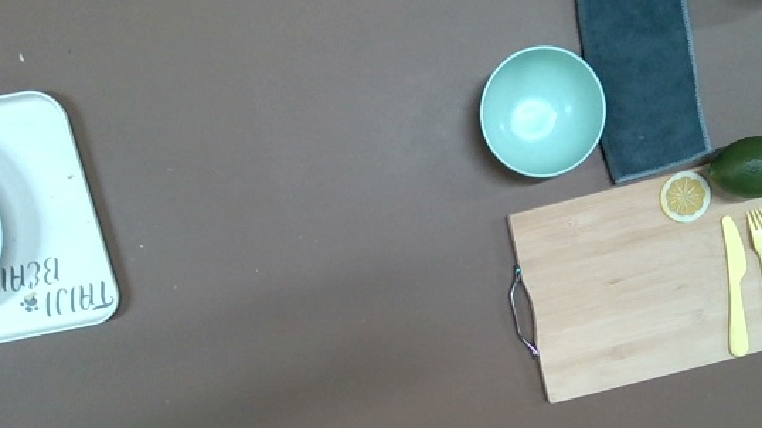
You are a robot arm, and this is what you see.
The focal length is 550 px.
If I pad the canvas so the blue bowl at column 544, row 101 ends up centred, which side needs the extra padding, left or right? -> Right
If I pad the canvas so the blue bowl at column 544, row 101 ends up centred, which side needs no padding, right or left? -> Left
